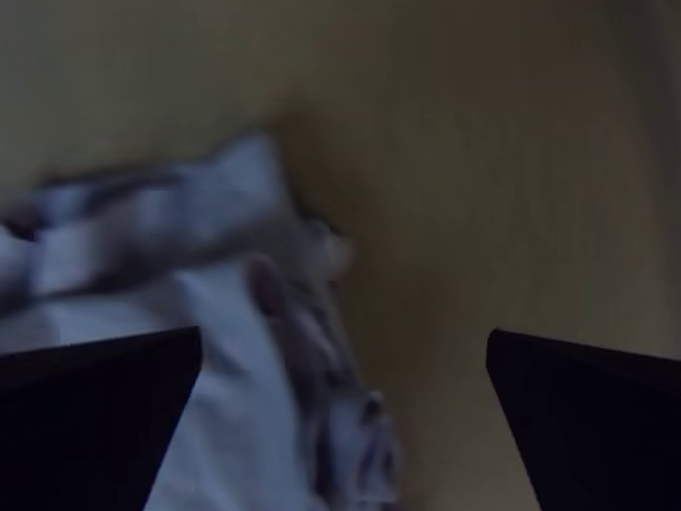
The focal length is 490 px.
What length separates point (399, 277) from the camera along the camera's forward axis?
0.856ft

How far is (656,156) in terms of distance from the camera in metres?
0.318

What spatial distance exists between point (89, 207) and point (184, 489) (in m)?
0.146

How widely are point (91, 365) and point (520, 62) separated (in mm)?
311

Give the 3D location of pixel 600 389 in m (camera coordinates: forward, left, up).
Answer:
(0.066, -0.040, -0.022)

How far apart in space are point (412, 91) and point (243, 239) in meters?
0.131

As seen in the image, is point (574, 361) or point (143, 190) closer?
point (574, 361)

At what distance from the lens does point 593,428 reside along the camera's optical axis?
0.067 meters

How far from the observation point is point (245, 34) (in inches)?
9.62

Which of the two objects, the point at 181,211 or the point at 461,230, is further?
the point at 461,230

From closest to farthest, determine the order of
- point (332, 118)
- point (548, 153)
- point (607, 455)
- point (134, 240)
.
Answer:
point (607, 455) < point (134, 240) < point (332, 118) < point (548, 153)

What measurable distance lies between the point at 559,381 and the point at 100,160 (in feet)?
0.747

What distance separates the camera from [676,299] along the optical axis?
1.042ft

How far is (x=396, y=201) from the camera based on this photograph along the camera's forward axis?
262 mm

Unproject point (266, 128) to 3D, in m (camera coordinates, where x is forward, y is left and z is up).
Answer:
(0.246, 0.039, 0.066)

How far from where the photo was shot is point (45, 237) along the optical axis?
0.675ft

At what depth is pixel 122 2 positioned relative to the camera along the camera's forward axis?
0.741 feet
